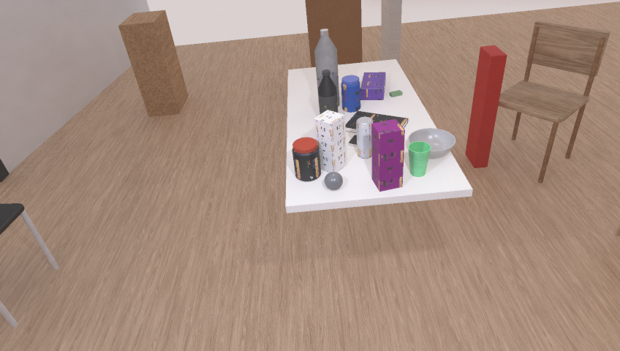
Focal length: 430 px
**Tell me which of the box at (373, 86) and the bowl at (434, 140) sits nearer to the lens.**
The bowl.

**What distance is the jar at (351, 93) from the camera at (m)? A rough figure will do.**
1.7 metres.

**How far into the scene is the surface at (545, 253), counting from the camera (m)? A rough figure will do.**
2.2 metres.

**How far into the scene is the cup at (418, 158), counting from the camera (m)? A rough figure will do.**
1.3 metres.

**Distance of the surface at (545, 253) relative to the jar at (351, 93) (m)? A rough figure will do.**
1.4 metres.

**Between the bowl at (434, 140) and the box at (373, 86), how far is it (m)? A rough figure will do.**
0.4 metres.

